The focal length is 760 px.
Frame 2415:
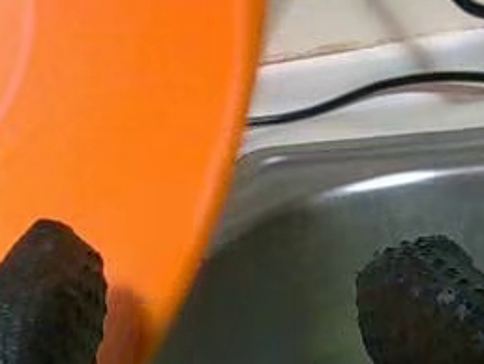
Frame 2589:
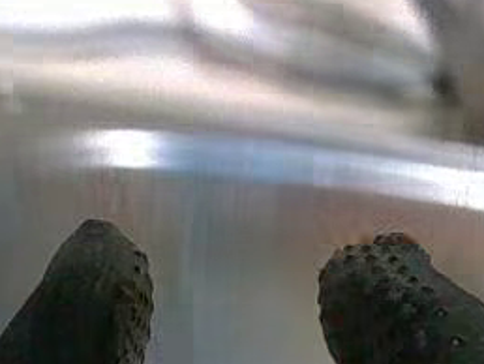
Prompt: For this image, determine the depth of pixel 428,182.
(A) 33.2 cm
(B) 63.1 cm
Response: A

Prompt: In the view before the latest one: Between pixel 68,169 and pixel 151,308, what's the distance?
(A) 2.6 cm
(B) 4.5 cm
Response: B

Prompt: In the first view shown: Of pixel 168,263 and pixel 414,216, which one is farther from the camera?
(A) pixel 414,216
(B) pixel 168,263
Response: A

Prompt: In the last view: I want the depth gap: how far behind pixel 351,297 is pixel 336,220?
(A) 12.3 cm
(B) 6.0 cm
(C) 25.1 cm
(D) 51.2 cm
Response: C

